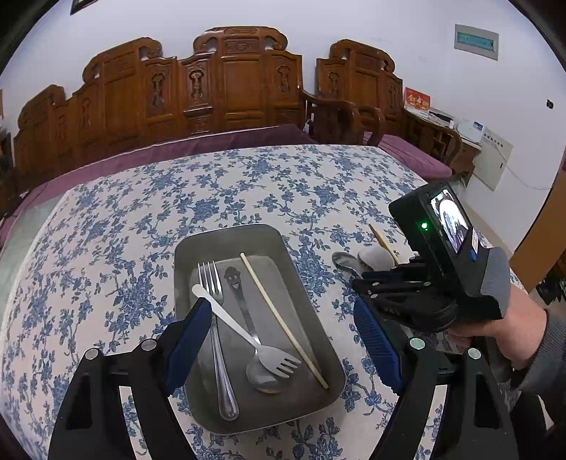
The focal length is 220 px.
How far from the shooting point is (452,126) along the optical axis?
1236 millimetres

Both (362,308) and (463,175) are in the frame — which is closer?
(362,308)

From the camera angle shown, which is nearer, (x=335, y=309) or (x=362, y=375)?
(x=362, y=375)

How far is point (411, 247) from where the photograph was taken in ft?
0.464

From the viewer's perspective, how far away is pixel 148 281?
0.248 metres

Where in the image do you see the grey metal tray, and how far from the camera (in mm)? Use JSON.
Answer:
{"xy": [226, 234], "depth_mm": 256}

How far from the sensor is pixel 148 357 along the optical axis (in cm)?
6.0

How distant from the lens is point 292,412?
5.91 inches

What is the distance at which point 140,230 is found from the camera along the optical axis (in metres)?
0.317

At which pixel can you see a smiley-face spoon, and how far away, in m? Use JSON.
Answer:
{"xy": [244, 309], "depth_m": 0.230}

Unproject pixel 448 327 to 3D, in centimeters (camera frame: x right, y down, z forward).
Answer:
(12.3, 7.0, 11.8)

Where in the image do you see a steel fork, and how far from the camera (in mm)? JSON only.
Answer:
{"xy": [211, 284], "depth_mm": 250}

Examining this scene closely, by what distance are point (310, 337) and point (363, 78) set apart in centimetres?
153.3

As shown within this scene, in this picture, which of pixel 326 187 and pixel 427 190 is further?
pixel 326 187

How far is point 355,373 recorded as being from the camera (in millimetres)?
180

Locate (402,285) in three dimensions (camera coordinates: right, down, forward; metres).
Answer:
(0.111, 0.050, 0.179)

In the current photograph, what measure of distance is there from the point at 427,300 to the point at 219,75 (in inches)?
50.49

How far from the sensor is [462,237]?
0.127m

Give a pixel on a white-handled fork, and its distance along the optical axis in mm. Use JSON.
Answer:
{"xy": [233, 326], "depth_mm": 206}

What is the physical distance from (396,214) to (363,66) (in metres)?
1.493

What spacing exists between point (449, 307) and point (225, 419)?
0.681 ft
